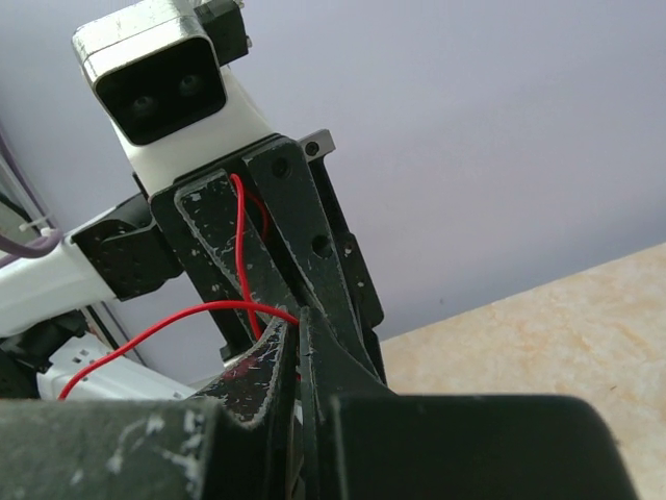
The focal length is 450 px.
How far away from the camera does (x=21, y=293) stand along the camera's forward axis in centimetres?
35.4

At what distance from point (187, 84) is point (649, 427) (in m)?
0.511

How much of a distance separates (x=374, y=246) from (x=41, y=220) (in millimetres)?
478

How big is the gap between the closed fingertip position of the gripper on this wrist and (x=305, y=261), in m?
0.024

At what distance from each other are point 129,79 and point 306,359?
0.110 meters

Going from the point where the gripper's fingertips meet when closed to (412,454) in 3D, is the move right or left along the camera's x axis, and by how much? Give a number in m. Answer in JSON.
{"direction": "right", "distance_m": 0.016}

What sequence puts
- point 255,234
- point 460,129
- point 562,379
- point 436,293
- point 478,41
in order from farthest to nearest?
point 436,293, point 460,129, point 478,41, point 562,379, point 255,234

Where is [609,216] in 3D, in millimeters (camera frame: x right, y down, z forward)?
(418, -51, 694)

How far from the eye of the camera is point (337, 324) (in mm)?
160

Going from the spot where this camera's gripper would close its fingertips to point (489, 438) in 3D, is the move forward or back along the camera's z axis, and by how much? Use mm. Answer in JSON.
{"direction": "back", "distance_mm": 116}

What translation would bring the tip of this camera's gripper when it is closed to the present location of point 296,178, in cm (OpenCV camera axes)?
(-0.4, -4.8, 2.0)

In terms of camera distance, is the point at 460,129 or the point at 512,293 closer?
the point at 460,129

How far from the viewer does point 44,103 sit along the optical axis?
22.22 inches

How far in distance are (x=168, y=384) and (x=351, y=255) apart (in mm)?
310

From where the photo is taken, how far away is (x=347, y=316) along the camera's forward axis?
0.531 feet

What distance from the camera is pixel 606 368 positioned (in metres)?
0.517

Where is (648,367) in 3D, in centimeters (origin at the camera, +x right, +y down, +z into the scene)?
(34.3, 12.7, 49.8)

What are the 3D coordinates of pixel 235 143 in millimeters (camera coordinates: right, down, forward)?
(-40, -43, 181)

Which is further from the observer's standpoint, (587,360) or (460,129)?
(460,129)

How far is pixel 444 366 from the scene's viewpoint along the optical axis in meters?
0.609

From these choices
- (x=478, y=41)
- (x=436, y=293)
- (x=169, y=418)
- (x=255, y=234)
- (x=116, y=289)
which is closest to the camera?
(x=169, y=418)

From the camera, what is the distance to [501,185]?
66.3 cm

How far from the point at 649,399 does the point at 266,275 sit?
0.482 m

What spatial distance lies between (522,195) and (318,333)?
24.91 inches

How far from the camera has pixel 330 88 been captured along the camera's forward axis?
1.940 feet

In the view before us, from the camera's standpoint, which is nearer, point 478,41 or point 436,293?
point 478,41

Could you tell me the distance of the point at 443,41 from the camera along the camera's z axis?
22.83 inches
